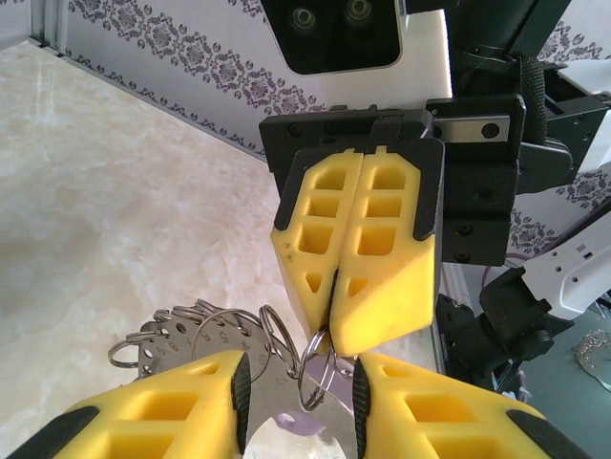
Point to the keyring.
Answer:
(177, 348)

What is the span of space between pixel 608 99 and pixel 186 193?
1.411ft

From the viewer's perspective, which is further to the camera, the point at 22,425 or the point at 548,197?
the point at 548,197

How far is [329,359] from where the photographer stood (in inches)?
4.74

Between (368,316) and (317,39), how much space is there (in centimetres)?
9.2

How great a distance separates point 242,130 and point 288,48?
592 millimetres

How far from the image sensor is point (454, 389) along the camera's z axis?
0.071 metres

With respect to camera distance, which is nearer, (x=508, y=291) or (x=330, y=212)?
(x=330, y=212)

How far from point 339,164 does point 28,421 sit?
0.945ft

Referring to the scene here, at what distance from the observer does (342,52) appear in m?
0.128

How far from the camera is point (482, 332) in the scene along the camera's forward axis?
47.1cm

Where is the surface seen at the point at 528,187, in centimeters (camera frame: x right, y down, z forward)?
(13.9, -2.7, 22.6)

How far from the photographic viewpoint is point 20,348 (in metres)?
0.288

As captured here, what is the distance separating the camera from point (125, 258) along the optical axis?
38.5 centimetres

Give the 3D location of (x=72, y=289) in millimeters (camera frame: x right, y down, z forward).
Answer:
(-206, 51, 338)

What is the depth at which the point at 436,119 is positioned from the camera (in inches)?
5.69

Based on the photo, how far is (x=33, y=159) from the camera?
418 mm

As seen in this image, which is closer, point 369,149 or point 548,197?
point 369,149
